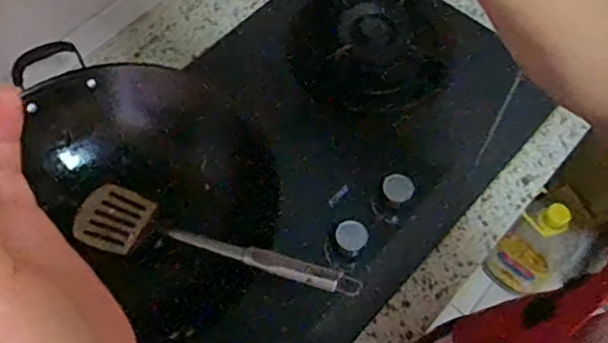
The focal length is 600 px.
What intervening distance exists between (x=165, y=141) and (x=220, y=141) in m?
0.068

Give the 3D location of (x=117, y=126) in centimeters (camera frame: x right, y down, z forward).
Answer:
(-22.4, -5.4, 71.7)

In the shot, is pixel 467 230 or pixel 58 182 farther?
pixel 467 230

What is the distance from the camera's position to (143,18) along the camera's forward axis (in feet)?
2.907

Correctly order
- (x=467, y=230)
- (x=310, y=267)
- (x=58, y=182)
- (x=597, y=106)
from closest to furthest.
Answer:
(x=597, y=106) → (x=310, y=267) → (x=58, y=182) → (x=467, y=230)

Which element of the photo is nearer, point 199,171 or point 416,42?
point 199,171

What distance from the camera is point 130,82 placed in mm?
718

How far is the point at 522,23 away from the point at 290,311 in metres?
0.477

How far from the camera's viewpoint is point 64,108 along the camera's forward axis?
700 mm

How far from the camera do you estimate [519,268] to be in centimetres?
146.0

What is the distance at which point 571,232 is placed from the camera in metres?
1.347

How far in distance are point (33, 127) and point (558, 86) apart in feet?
1.864

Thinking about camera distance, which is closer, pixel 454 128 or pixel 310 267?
pixel 310 267

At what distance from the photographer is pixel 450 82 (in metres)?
0.838

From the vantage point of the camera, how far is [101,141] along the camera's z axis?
716 millimetres

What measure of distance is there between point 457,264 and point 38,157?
52.1 centimetres

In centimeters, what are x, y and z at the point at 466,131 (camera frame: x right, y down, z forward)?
(22.8, -5.6, 83.9)

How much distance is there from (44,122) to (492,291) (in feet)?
3.937

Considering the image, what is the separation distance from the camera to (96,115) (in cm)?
71.1

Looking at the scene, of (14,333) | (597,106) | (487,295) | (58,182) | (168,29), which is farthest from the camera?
(487,295)

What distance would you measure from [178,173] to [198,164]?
0.027 metres

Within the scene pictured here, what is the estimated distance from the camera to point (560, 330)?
0.342 meters

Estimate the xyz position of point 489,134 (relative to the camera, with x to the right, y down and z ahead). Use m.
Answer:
(0.253, -0.051, 0.815)
